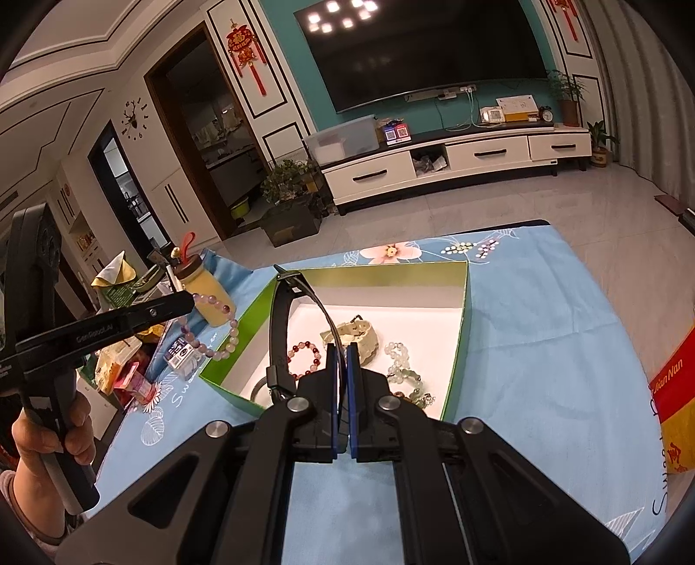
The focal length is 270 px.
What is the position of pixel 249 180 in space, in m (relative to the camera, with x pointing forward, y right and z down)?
(3.367, -1.296, -1.423)

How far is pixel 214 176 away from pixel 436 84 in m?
2.533

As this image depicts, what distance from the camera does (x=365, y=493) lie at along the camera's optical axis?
0.182 meters

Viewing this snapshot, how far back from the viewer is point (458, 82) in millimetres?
1333

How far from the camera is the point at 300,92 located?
161.7cm

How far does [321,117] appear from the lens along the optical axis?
5.729 feet

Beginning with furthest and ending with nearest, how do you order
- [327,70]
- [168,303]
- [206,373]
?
[327,70] > [206,373] > [168,303]

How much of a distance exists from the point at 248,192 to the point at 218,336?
130.97 inches

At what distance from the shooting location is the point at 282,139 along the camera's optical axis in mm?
1878

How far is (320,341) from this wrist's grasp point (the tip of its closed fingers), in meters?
0.236

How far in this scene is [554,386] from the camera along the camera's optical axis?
18.5 cm

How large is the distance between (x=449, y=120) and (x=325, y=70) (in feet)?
3.165

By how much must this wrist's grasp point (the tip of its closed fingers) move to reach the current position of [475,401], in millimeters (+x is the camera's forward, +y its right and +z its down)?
(87, 126, 77)

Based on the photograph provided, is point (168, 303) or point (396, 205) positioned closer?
point (168, 303)

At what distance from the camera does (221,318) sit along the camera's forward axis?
0.486m

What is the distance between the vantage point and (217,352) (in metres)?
0.222

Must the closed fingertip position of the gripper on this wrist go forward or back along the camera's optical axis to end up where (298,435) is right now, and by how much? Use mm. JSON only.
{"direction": "back", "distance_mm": 59}

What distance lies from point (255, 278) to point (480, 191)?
61.29 inches

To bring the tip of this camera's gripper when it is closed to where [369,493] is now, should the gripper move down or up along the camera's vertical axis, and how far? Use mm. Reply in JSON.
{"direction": "down", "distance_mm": 150}

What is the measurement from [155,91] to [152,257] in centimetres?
253.0

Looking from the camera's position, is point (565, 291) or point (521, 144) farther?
point (521, 144)

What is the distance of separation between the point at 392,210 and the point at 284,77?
132.6 centimetres

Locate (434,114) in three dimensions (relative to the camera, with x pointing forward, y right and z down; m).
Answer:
(1.588, 0.659, -1.219)

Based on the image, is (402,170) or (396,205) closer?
(402,170)

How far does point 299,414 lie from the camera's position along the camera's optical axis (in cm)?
7.4

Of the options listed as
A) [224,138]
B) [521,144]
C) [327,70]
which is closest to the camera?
[521,144]

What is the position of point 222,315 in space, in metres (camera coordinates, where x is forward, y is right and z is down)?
(0.485, -0.237, 0.064)
